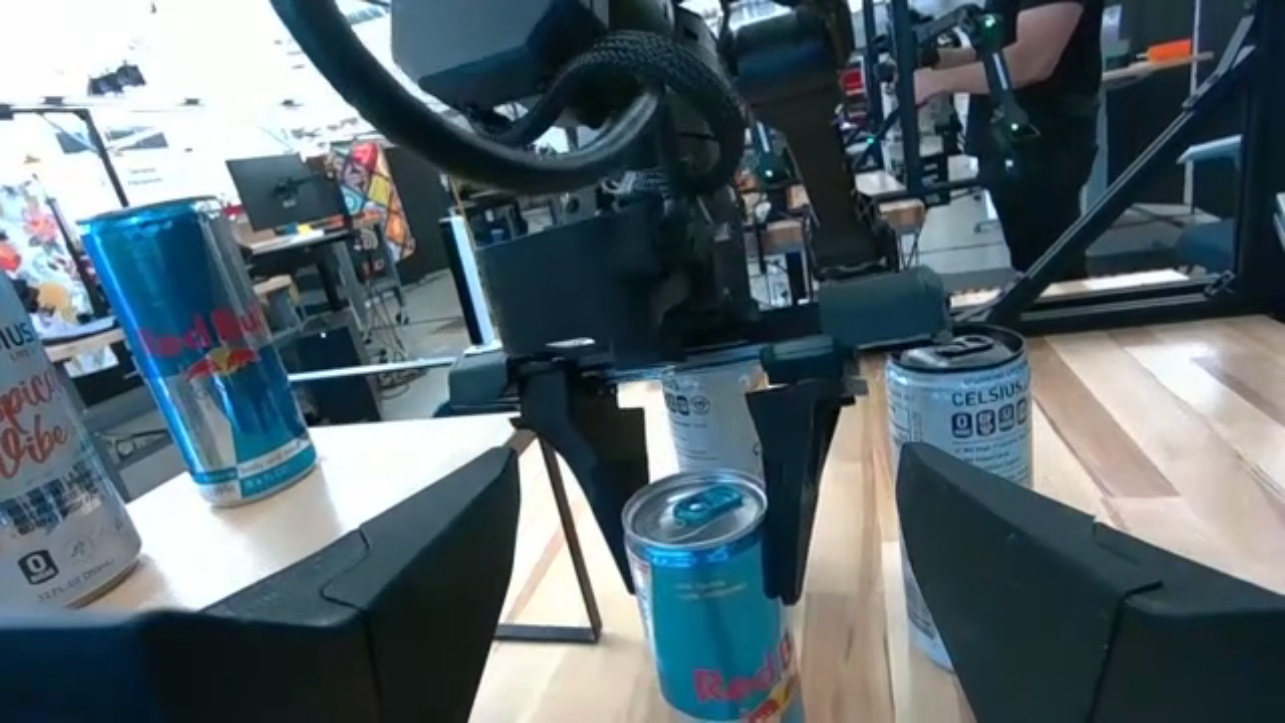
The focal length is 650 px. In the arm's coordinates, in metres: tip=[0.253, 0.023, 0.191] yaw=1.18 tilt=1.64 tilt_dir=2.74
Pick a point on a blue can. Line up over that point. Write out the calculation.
Blue can: at (703, 593)
Spot straight below the gripper: below the picture
Error right in the picture ≈ -0.008 m
Error up in the picture ≈ 0.078 m
Picture right, in the arm's axes = (cos(yaw), sin(yaw)) = (cos(1.18), sin(1.18)) = (0.381, 0.925)
Picture up, in the arm's axes = (-sin(yaw), cos(yaw)) = (-0.925, 0.381)
Move = error right × picture right + error up × picture up = -0.008 × (0.381, 0.925) + 0.078 × (-0.925, 0.381) = (-0.075, 0.022) m
New position = tip + move = (0.253, 0.023) + (-0.075, 0.022) = (0.178, 0.045) m
Length of the move = √((-0.075)² + 0.022²) = 0.078 m
Lined up already (within 0.02 m)? 0.078 ≥ 0.02, so no
